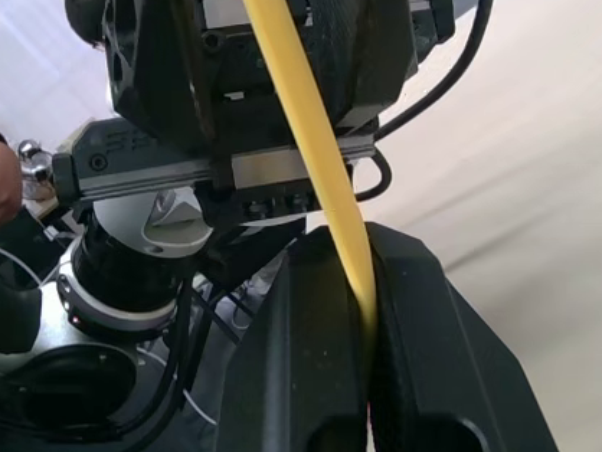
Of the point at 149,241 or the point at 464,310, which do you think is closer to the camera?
the point at 464,310

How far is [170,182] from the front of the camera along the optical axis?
146 millimetres

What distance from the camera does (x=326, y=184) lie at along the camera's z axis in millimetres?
70

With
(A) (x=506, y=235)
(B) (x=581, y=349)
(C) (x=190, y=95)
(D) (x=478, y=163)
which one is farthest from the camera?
(D) (x=478, y=163)

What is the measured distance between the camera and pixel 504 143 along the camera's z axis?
1.154 ft

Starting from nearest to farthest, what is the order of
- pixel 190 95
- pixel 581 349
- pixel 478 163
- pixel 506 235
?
pixel 190 95 → pixel 581 349 → pixel 506 235 → pixel 478 163

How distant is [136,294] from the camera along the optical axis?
0.961 feet

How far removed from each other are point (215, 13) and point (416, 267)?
10.0 cm

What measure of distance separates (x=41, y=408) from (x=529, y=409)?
30.5 cm

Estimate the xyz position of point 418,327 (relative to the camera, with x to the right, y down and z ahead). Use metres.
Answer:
(0.013, 0.011, 0.065)

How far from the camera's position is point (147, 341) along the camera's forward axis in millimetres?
323

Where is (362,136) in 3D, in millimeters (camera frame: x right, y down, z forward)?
(15, -22, 136)

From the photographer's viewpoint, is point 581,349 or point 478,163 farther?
point 478,163

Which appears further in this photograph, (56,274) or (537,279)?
(56,274)

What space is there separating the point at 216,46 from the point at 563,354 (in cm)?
17.0

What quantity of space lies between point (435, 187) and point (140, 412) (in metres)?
0.224

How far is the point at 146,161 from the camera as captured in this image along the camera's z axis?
0.476ft

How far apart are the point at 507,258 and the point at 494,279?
0.047 ft

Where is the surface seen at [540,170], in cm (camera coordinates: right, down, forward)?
(13.2, -3.0, 30.9)

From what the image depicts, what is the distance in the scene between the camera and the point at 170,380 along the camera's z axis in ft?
1.099

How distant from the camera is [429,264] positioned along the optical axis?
2.94 inches

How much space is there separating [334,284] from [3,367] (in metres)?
0.279

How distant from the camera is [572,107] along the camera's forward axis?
33.4cm
